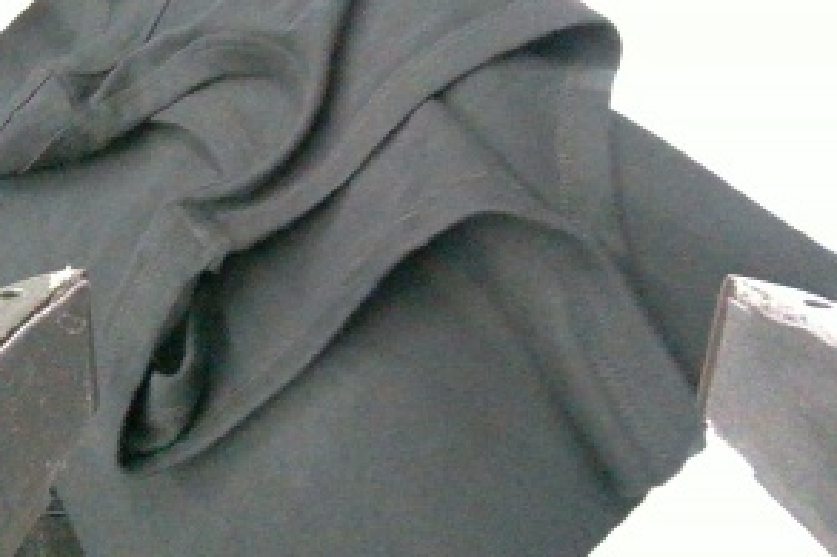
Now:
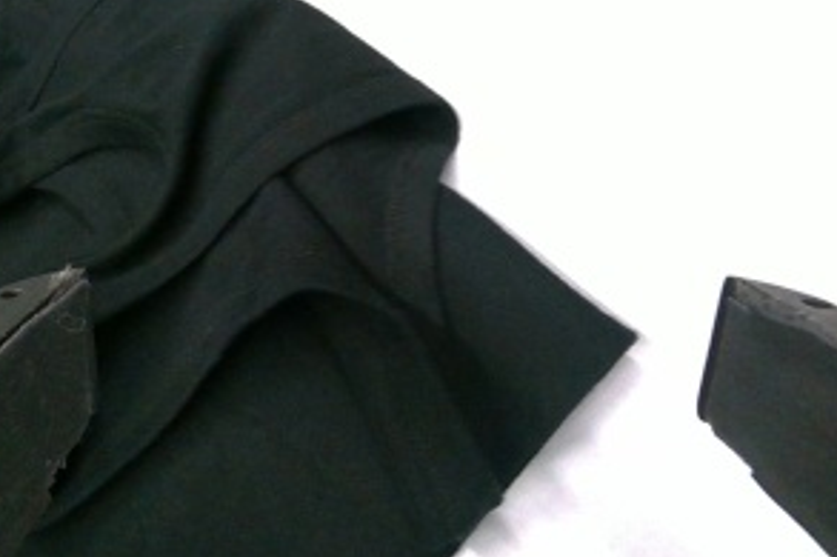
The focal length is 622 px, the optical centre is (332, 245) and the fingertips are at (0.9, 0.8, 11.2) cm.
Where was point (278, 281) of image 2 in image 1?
[446, 204]
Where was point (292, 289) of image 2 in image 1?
[466, 212]
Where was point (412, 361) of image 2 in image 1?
[601, 291]
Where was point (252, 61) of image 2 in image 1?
out of view
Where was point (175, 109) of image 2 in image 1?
[314, 31]
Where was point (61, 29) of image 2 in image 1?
out of view
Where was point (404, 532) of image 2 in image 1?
[585, 477]
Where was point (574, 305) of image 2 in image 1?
[785, 236]
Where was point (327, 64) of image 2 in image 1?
out of view
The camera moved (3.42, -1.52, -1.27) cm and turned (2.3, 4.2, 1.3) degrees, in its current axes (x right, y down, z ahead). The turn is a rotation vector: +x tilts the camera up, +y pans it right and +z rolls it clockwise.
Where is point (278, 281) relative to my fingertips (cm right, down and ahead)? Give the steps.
In image 1: (446, 204)
Lens distortion: small
With the camera's turn undone = (446, 204) rotated by (-2.3, -4.2, -1.3) degrees = (399, 227)
Disparity in x = 399 - 278 = 121 px
Pixels from centre = 399 - 332 = 67 px
Depth = (focal length × move right - pixels from centre × move ahead) / disparity = (622 × 3.42 - 67 × (-1.27)) / 121 = (2127.24 - (-85.09)) / 121 = 2212.33 / 121 = 18.3 cm
Right of the camera = (x - centre x) × depth / focal length = (278 - 332) × 18.3 / 622 = -1.6 cm
Down from the camera = (y - centre y) × depth / focal length = (281 - 245) × 18.3 / 622 = 1.1 cm
Offset = (right, down, depth) - fingertips = (-1.6, 1.1, 18.3) - (0.9, 0.8, 11.2) = (-2.5, 0.3, 7.1) cm
Would the fingertips close on that exact spot? no
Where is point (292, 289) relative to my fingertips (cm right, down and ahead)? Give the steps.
In image 1: (466, 212)
Lens distortion: small
With the camera's turn undone = (466, 212) rotated by (-2.3, -4.2, -1.3) degrees = (418, 235)
Disparity in x = 418 - 292 = 126 px
Pixels from centre = 418 - 332 = 86 px
Depth = (focal length × move right - pixels from centre × move ahead) / disparity = (622 × 3.42 - 86 × (-1.27)) / 126 = (2127.24 - (-109.22)) / 126 = 2236.46 / 126 = 17.7 cm
Right of the camera = (x - centre x) × depth / focal length = (292 - 332) × 17.7 / 622 = -1.1 cm
Down from the camera = (y - centre y) × depth / focal length = (289 - 245) × 17.7 / 622 = 1.3 cm
Offset = (right, down, depth) - fingertips = (-1.1, 1.3, 17.7) - (0.9, 0.8, 11.2) = (-2.0, 0.5, 6.5) cm
Would the fingertips close on that exact spot? no
